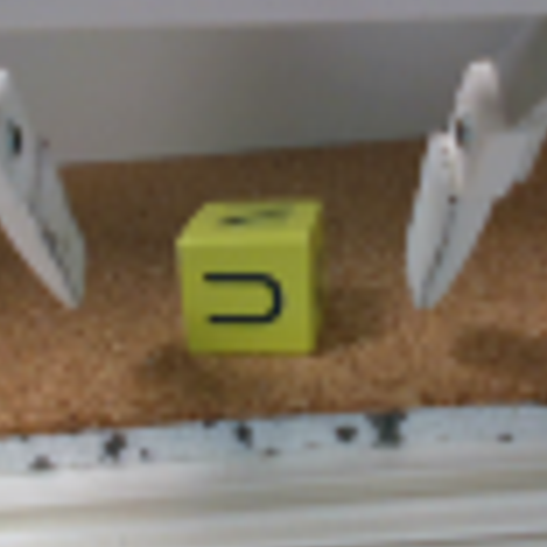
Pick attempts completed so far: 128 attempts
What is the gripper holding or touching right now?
The gripper isn't holding or touching anything.

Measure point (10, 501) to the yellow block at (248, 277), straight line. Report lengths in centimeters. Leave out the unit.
7.7

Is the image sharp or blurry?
Somewhat blurry and low resolution

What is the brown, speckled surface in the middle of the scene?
A cork-like board

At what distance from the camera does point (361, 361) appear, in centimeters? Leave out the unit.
19.3

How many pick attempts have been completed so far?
128 pick attempts have been completed so far.

